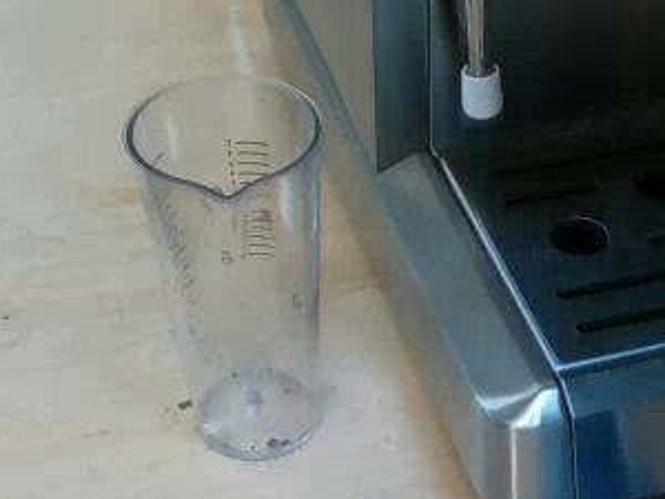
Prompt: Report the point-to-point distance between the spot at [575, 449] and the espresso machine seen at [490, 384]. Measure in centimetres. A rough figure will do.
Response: roughly 3 centimetres

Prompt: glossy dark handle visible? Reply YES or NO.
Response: NO

